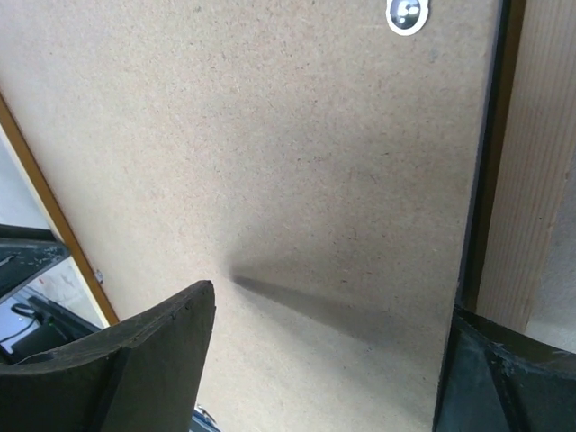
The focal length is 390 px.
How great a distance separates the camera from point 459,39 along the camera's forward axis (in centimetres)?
7.0

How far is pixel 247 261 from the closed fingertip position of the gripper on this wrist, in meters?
0.028

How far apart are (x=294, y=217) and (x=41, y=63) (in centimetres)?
16.8

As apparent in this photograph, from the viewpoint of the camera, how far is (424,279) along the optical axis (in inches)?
3.98

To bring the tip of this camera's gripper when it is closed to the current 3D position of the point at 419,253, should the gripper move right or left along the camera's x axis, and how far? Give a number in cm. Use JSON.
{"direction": "right", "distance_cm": 2.6}

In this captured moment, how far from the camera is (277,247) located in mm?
139

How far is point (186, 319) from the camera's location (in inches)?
4.53

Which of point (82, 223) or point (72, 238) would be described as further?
point (72, 238)

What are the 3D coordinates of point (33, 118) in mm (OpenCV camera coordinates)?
(-158, -61, 252)

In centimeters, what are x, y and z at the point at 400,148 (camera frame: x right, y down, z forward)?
(2.6, -1.5, 8.8)

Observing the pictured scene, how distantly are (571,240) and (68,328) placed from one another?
60.4 centimetres

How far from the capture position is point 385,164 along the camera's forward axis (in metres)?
0.092

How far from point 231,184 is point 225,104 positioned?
29 mm

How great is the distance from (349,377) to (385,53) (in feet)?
0.383

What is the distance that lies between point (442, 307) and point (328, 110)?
60mm

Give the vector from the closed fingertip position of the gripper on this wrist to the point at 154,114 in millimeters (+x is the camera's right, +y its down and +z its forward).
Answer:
(-59, -67, 7)

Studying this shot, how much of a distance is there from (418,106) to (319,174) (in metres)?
0.036

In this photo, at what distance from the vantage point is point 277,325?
16.5 centimetres

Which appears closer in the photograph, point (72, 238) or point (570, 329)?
point (570, 329)

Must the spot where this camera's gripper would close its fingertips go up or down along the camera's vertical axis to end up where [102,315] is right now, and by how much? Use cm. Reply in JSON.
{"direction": "down", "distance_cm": 6.2}

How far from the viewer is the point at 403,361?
12.1cm

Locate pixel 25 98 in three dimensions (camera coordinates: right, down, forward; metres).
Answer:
(-0.158, -0.071, 0.245)

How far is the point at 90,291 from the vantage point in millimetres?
347

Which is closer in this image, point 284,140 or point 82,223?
point 284,140

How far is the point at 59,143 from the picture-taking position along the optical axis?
0.795 feet

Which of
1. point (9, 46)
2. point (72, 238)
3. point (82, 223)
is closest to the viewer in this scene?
point (9, 46)

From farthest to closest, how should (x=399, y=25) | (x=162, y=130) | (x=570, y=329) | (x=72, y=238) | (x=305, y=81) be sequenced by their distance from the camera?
(x=72, y=238)
(x=162, y=130)
(x=570, y=329)
(x=305, y=81)
(x=399, y=25)
